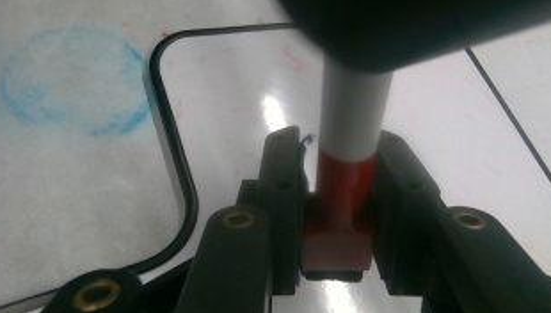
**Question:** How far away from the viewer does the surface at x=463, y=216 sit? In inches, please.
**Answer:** Close to 3 in.

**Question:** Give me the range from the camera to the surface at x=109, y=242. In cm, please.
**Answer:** It's about 12 cm away.

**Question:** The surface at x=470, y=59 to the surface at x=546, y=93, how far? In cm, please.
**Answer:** About 5 cm, straight-line.

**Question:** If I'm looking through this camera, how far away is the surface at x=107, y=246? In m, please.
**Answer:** Maybe 0.12 m.

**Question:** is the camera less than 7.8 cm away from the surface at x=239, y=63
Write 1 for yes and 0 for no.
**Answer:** 0

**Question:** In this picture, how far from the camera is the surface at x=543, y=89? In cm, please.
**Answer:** Approximately 21 cm.

